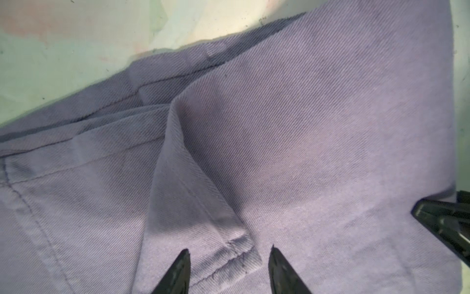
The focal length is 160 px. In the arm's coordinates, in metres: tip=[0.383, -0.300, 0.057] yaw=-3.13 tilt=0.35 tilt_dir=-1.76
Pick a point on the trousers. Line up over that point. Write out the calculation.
Trousers: at (305, 127)
Going straight down, the gripper lands at: (228, 223)
Offset right in the picture ≈ 0.050 m
Offset up in the picture ≈ 0.064 m
Picture right, in the arm's axes = (cos(yaw), sin(yaw)) = (cos(-3.13), sin(-3.13)) = (-1.000, -0.012)
Picture up, in the arm's axes = (-sin(yaw), cos(yaw)) = (0.012, -1.000)
Move = offset right × picture right + offset up × picture up = 0.050 × (-1.000, -0.012) + 0.064 × (0.012, -1.000) = (-0.049, -0.065) m
Goal = tip + move = (0.383, -0.300) + (-0.049, -0.065) = (0.334, -0.365) m
Length of the move = √((-0.049)² + (-0.065)²) = 0.081 m
Lined up before the move (within 0.02 m)? 0.081 ≥ 0.02, so no
